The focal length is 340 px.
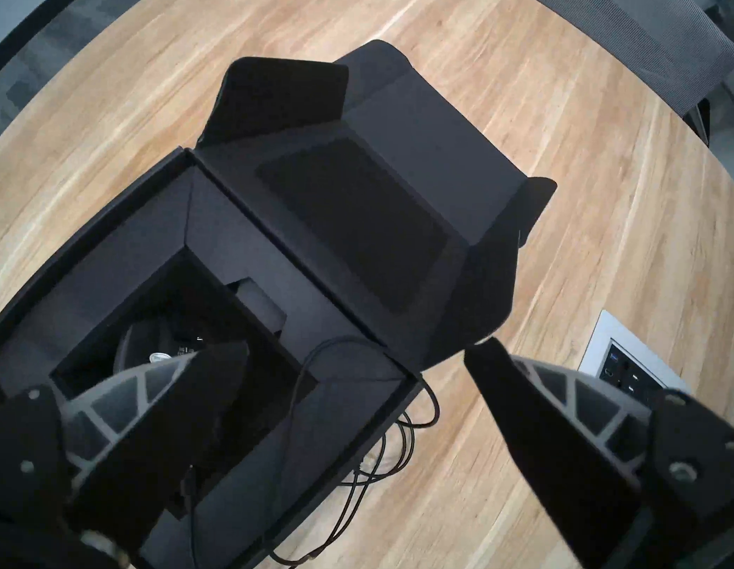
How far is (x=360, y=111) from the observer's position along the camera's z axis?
38.7 cm

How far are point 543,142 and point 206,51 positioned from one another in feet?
1.56

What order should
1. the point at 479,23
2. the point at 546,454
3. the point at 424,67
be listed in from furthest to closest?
1. the point at 479,23
2. the point at 424,67
3. the point at 546,454

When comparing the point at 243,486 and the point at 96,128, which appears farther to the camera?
the point at 96,128

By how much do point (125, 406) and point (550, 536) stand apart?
51.6 centimetres

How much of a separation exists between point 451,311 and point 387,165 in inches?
7.76

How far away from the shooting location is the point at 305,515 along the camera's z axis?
0.20 metres

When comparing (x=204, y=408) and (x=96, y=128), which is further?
(x=96, y=128)

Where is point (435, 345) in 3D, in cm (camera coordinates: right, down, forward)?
(4.7, 4.2, 23.6)

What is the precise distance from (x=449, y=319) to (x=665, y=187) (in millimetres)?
551

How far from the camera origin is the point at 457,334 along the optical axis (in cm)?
22.7

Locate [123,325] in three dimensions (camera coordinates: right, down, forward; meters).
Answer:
(-0.159, 0.028, 0.206)

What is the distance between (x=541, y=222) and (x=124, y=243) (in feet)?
1.51

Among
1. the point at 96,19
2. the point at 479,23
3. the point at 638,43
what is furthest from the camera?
the point at 96,19

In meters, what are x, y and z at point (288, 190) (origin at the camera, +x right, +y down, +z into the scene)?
(-0.058, -0.069, 0.244)

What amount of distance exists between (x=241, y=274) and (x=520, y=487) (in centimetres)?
39.8

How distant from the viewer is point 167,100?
36.1 cm

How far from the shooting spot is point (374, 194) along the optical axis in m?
0.31

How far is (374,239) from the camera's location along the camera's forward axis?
27.4cm

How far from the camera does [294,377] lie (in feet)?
0.72

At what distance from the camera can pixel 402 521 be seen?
0.35 meters

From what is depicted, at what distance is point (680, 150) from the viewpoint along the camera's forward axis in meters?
0.54
